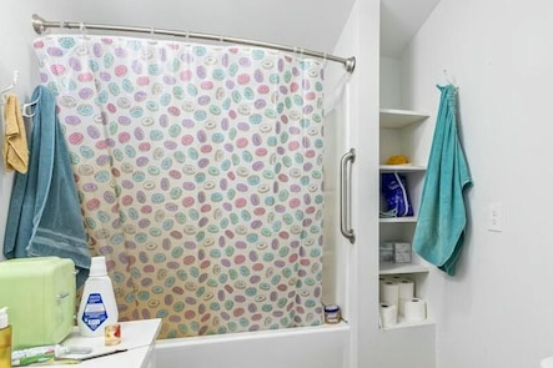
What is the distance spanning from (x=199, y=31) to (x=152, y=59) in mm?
479

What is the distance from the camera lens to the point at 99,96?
1597 mm

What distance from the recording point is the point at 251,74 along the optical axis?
1698 mm

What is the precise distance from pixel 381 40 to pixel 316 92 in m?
0.68

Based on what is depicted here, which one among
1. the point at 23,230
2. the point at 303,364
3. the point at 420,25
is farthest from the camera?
the point at 420,25

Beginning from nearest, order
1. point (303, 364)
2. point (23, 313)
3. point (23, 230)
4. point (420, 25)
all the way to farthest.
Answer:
1. point (23, 313)
2. point (23, 230)
3. point (303, 364)
4. point (420, 25)

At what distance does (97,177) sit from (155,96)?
45 centimetres

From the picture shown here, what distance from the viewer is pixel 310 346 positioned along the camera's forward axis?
1607 mm

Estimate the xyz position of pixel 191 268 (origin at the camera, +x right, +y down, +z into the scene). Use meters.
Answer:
(-0.41, 0.42, 1.64)

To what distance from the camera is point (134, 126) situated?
1623 millimetres

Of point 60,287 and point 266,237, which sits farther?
point 266,237

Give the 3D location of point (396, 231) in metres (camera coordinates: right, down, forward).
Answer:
(0.77, 0.30, 2.00)

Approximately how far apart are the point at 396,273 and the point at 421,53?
1.30 metres

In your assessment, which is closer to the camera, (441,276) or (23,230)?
(23,230)

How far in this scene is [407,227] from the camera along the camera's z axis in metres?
1.95

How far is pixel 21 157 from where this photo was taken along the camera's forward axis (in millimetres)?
1283

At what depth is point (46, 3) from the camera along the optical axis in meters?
1.70

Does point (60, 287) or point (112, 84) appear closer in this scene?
point (60, 287)

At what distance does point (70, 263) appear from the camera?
3.67 ft

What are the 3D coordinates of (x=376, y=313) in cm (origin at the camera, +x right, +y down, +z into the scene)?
(52, 67, 160)

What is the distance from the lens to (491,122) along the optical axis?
1.36m

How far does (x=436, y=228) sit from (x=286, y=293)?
0.83m

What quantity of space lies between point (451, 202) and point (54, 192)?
5.53 feet
